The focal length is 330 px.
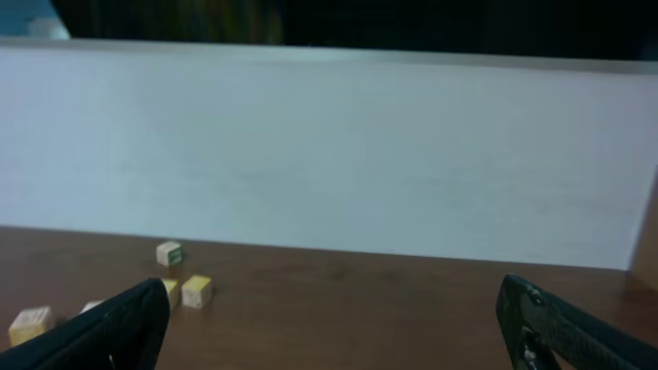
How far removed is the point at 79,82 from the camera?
60.4 cm

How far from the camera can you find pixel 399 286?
55.2 cm

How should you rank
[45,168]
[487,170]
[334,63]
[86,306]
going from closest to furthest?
1. [86,306]
2. [334,63]
3. [487,170]
4. [45,168]

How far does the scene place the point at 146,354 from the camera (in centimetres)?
8.5

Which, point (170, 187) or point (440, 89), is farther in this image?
point (170, 187)

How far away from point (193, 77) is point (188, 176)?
0.600ft

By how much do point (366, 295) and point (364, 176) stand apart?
21.3cm

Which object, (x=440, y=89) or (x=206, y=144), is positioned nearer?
(x=440, y=89)

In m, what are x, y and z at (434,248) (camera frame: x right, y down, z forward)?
(0.213, 0.127, 0.655)

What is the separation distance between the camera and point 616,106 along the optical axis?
22.60 inches

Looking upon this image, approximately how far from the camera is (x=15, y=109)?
627 millimetres

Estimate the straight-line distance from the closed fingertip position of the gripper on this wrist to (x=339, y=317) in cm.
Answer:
40.6

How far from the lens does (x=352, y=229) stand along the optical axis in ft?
2.13

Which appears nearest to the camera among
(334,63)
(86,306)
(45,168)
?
(86,306)

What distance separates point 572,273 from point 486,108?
0.35m

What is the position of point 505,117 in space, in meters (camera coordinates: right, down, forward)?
(0.317, -0.117, 0.587)

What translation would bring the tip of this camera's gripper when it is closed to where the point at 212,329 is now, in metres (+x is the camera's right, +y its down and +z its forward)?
(-0.149, 0.156, 0.340)

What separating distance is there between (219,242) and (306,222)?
0.18 meters

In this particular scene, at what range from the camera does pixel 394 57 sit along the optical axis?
0.58 m

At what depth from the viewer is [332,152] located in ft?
2.01

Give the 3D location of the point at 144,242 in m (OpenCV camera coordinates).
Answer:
(-0.357, 0.115, 0.652)

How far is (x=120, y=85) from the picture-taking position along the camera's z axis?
23.65 inches

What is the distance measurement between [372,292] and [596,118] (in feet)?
1.63

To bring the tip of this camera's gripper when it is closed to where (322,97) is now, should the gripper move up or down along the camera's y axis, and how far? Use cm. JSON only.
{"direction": "up", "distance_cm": 18.7}

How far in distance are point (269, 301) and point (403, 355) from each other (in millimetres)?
202

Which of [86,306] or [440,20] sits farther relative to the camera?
[440,20]

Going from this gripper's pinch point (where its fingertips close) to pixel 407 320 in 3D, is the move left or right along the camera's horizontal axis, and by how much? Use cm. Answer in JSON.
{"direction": "right", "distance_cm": 11.6}
